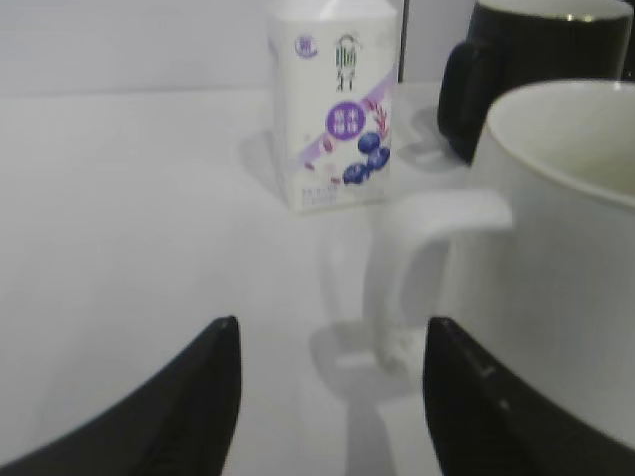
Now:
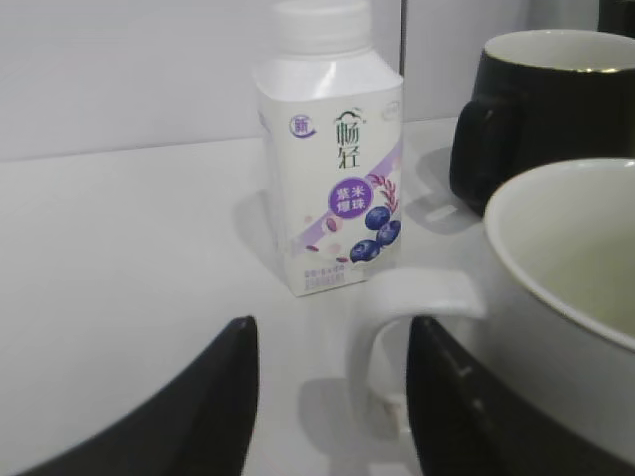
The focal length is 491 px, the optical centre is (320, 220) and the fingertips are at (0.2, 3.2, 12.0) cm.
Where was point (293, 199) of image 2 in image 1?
[295, 117]
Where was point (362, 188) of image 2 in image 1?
[356, 112]
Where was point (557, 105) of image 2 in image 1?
[538, 50]
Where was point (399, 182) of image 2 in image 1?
[390, 111]
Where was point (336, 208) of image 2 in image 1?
[332, 129]
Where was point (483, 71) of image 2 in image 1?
[476, 19]
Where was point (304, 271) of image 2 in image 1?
[301, 189]
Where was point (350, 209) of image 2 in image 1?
[345, 131]
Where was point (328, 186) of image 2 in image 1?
[326, 107]
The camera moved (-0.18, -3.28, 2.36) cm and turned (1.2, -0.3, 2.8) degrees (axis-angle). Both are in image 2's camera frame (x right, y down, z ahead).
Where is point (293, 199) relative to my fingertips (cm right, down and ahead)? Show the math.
Same point in image 1: (295, 117)
Lens distortion: small
Corrected for the turn = (295, 117) rotated by (-1.2, 0.3, -2.8) degrees = (293, 129)
Disparity in y = 129 - 199 = -70 px
Pixels from centre = 129 - 220 = -91 px
Depth = (focal length · move down - pixels from centre · move ahead) / disparity = (491 · (-3.28) - (-91) · 2.36) / (-70) = (-1610.48 - (-214.76)) / (-70) = -1395.72 / (-70) = 19.9 cm
Right of the camera = (x - centre x) · depth / focal length = (293 - 320) · 19.9 / 491 = -1.1 cm
Down from the camera = (y - centre y) · depth / focal length = (199 - 220) · 19.9 / 491 = -0.9 cm
From the fingertips = (right, down, depth) - fingertips = (-1.1, -0.9, 19.9) - (0.2, 3.2, 12.0) = (-1.3, -4.1, 7.9) cm
If I closed now, would that point be between the fingertips? no
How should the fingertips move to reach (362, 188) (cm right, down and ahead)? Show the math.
Same point in image 1: (356, 112)
Lens distortion: small
Corrected for the turn = (356, 112) rotated by (-1.2, 0.3, -2.8) degrees = (353, 121)
Disparity in y = 121 - 188 = -67 px
Pixels from centre = 121 - 220 = -99 px
Depth = (focal length · move down - pixels from centre · move ahead) / disparity = (491 · (-3.28) - (-99) · 2.36) / (-67) = (-1610.48 - (-233.64)) / (-67) = -1376.84 / (-67) = 20.5 cm
Right of the camera = (x - centre x) · depth / focal length = (362 - 320) · 20.5 / 491 = 1.8 cm
Down from the camera = (y - centre y) · depth / focal length = (188 - 220) · 20.5 / 491 = -1.3 cm
From the fingertips = (right, down, depth) - fingertips = (1.8, -1.3, 20.5) - (0.2, 3.2, 12.0) = (1.6, -4.5, 8.5) cm
If I closed now, would that point be between the fingertips? no
